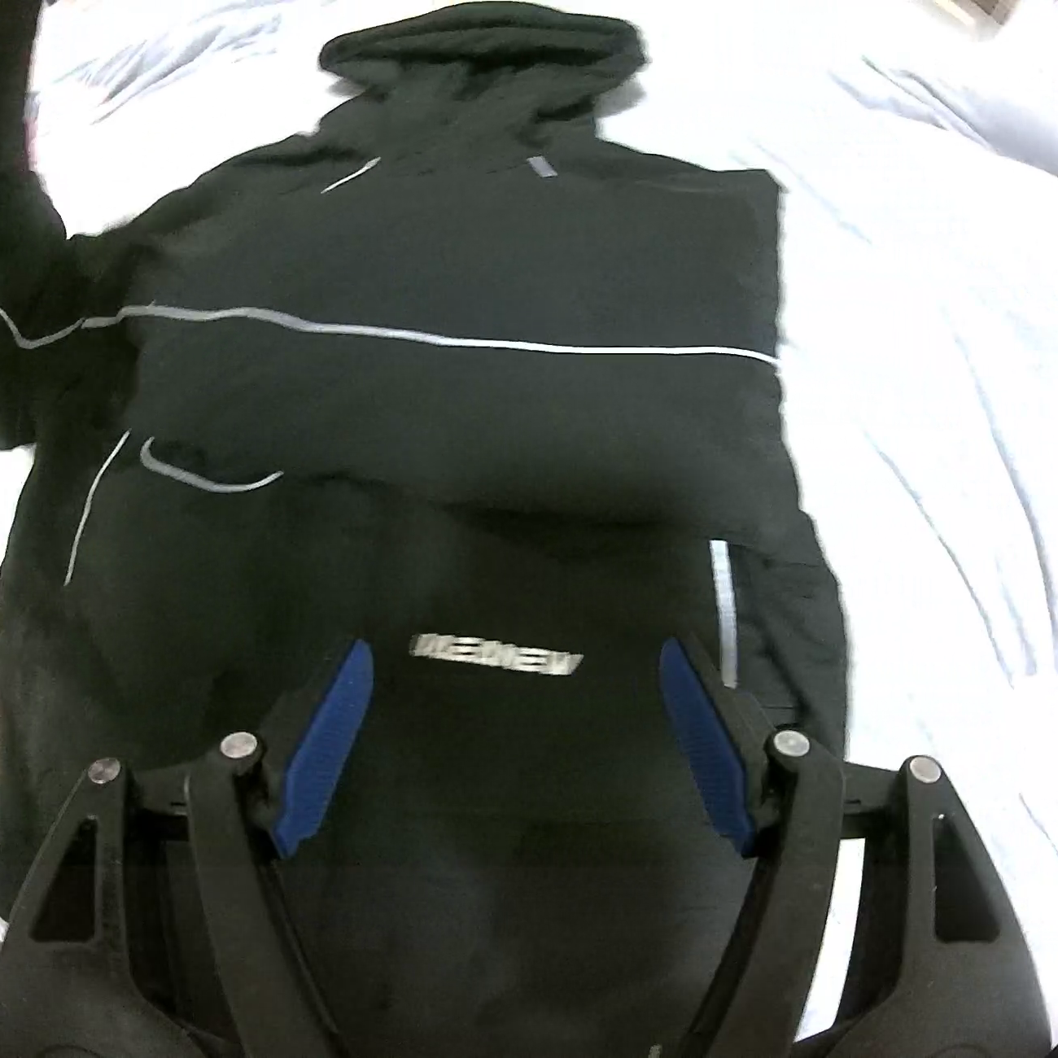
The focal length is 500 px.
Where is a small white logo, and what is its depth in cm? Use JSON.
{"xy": [448, 648], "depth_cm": 20.8}
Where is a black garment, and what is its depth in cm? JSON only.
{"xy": [471, 387], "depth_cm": 23.9}
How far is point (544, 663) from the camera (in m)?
0.206
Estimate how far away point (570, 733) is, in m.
0.197
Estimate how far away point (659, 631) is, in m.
0.211
